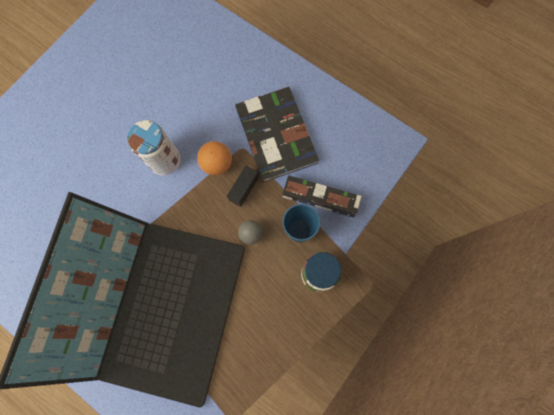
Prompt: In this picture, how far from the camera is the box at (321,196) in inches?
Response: 36.7 in.

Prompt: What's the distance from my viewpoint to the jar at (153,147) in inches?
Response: 33.4 in.

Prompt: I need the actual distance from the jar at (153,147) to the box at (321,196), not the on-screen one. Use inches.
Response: 15.2 in.

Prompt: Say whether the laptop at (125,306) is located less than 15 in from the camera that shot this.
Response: No.

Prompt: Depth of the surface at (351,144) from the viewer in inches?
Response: 39.5 in.

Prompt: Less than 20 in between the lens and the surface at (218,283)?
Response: No.

